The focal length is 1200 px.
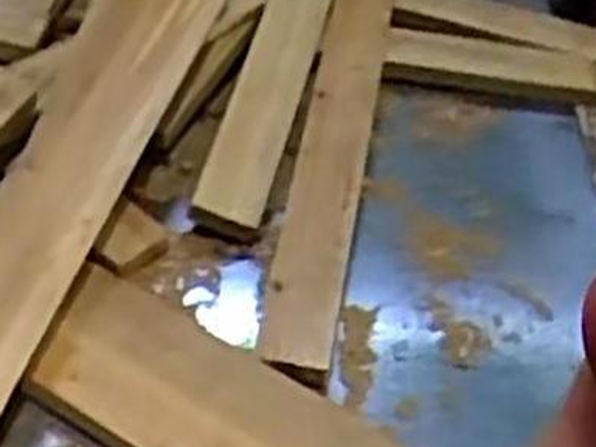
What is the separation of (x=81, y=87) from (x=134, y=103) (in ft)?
0.15

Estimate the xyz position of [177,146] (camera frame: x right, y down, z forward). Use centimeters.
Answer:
(-9.6, -6.1, 95.8)

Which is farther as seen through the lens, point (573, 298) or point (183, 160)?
point (183, 160)

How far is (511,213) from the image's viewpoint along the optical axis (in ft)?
3.09

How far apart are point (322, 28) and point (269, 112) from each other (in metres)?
0.12

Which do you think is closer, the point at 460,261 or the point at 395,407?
the point at 395,407

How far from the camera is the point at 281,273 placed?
0.84 m

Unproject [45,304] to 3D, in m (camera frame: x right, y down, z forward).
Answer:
(-0.158, 0.051, 0.752)

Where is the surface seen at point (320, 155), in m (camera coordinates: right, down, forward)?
(0.018, -0.053, 0.953)

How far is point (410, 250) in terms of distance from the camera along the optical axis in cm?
89.5

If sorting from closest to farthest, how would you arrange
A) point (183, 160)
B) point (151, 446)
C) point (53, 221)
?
point (151, 446) → point (53, 221) → point (183, 160)

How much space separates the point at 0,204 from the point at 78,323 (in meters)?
0.11

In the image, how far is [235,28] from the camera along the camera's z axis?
1.04 m

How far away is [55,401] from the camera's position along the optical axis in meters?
0.74

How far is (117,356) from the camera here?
758 millimetres

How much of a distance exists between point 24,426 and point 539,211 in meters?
0.44

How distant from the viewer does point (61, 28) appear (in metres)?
1.09

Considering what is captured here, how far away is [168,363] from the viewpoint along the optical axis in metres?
0.75

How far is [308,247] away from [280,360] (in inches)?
4.50

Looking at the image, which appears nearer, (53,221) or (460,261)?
(53,221)

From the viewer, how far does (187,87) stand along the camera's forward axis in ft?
3.17

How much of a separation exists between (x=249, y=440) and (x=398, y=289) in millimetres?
193

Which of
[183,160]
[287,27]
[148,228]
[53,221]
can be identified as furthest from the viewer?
[287,27]
